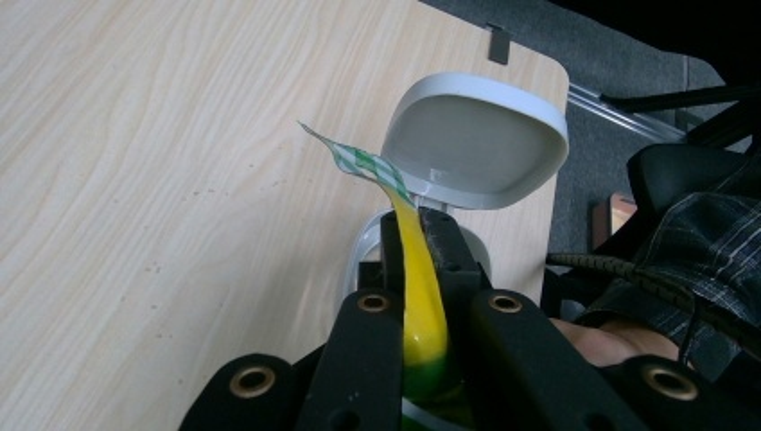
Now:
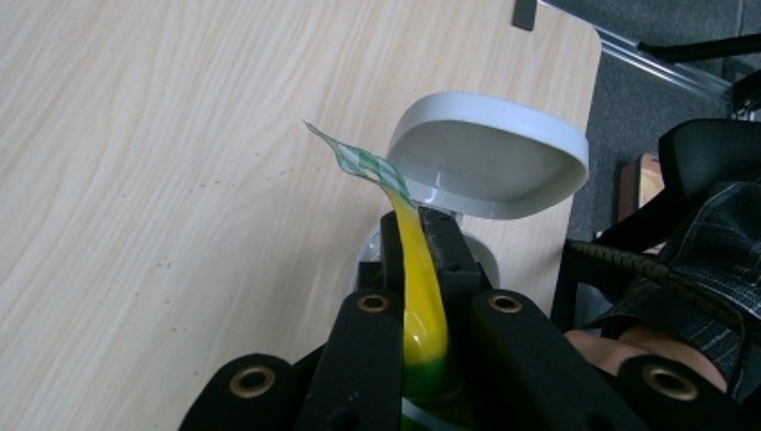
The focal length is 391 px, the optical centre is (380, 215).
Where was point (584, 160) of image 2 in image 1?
[564, 134]
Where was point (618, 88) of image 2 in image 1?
[585, 135]
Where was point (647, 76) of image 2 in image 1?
[609, 124]
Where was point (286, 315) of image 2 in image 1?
[276, 321]
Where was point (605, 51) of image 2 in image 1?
[571, 101]
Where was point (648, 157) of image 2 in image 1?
[617, 197]
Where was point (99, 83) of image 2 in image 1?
[99, 96]
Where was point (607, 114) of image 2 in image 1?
[576, 157]
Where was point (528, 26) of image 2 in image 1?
[503, 60]
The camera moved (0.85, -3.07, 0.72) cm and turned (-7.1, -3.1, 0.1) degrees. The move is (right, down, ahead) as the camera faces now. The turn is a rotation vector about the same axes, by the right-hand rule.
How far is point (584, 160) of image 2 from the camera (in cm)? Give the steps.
In image 1: (564, 134)
Lens distortion: small
Corrected for the turn = (564, 134) rotated by (7.1, 3.1, -0.1) degrees = (597, 78)
Shift in y = 78 - 160 = -82 px
Pixels from centre = 78 - 215 = -137 px
Depth = (focal length * move down - pixels from centre * move ahead) / shift = (391 * (-3.07) - (-137) * 0.72) / (-82) = (-1200.37 - (-98.64)) / (-82) = -1101.73 / (-82) = 13.4 cm
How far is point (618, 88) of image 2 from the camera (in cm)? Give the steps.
In image 1: (585, 135)
Lens distortion: small
Corrected for the turn = (585, 135) rotated by (7.1, 3.1, -0.1) degrees = (620, 79)
Shift in y = 79 - 88 = -9 px, too small to triangulate
Estimated depth: about 119.0 cm
